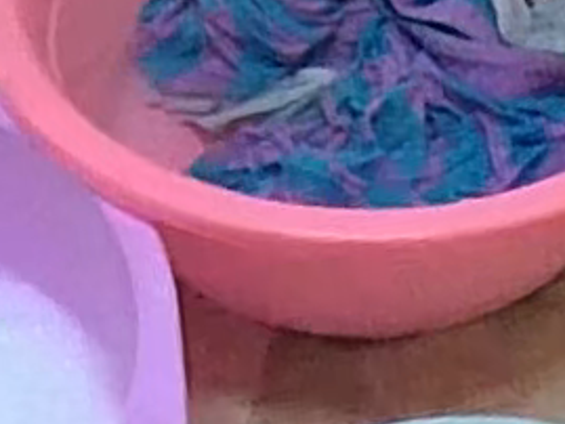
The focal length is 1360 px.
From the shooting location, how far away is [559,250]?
88.0 centimetres

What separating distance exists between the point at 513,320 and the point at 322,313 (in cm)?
12.8

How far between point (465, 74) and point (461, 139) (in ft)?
0.156

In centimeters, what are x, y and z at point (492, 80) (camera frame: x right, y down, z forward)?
(14.0, -8.8, 89.7)

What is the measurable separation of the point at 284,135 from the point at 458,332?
17.2 cm

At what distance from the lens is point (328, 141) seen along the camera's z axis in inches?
34.81

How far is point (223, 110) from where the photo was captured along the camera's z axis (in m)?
0.933

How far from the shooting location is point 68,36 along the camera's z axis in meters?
0.962

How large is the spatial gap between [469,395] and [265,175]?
190 mm

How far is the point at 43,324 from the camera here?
32.27 inches

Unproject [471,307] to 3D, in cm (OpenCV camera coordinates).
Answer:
(12.1, 6.1, 86.5)

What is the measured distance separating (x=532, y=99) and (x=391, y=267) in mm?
150

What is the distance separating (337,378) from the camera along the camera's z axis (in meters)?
0.850

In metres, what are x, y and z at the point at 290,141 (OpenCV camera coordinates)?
(0.006, -0.046, 0.889)

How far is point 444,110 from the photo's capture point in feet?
2.923

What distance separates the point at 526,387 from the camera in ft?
2.794

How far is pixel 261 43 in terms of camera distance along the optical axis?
0.925 meters

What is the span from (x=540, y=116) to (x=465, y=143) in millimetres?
54
